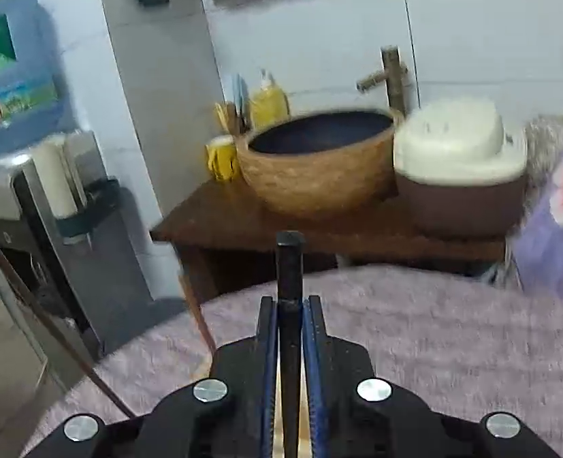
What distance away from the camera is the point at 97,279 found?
41.21 inches

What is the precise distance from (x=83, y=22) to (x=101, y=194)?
42.6 centimetres

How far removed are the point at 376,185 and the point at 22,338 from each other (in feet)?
3.796

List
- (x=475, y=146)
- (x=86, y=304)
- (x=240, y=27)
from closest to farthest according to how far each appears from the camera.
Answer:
(x=475, y=146) → (x=86, y=304) → (x=240, y=27)

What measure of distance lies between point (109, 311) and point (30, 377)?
1.429 ft

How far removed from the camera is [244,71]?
3.919 ft

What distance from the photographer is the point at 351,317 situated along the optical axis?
57.8cm

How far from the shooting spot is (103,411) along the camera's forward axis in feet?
1.627

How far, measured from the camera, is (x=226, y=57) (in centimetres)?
119.1

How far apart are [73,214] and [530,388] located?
92.1cm

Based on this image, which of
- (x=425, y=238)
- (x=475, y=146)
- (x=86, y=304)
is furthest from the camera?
(x=86, y=304)

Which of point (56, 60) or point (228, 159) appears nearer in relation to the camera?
point (56, 60)

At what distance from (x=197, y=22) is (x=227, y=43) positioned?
0.373 feet

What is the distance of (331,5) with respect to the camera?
0.993m

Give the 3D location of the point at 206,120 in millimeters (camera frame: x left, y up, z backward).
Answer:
(221, 316, -1190)

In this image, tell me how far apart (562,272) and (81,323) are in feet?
3.607

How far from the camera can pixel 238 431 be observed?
0.246 ft

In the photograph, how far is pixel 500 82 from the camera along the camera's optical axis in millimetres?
923

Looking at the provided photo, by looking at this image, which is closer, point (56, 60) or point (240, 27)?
point (56, 60)

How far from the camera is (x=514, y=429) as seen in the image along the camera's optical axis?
2.58 inches

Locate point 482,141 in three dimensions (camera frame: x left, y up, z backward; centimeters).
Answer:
(-31.3, 13.3, -59.0)

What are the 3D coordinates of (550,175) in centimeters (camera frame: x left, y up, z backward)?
(-48.1, 8.9, -63.4)

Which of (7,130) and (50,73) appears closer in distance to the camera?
(7,130)
